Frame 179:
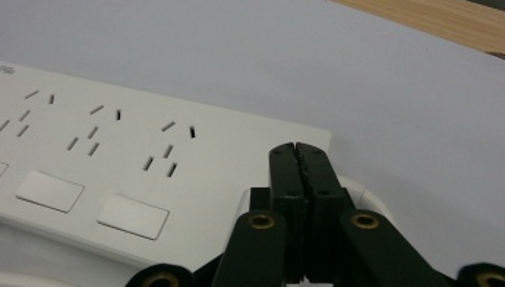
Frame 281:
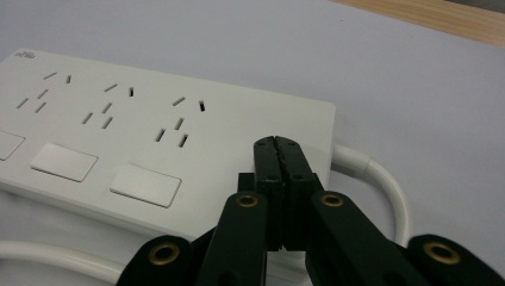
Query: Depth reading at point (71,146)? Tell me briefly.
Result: The camera is 12.6 cm from point (71,146).
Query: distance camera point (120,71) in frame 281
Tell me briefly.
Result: 15.4 cm.
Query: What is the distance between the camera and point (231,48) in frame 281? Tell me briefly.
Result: Maybe 20.2 cm.
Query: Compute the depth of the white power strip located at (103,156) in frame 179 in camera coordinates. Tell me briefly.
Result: It's about 15.8 cm away.
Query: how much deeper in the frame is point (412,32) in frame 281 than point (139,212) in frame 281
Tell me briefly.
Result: It's 10.0 cm farther away.
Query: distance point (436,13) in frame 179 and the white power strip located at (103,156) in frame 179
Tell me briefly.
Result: Close to 29.4 cm.
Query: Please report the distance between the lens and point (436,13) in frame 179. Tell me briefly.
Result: I'd estimate 27.8 cm.
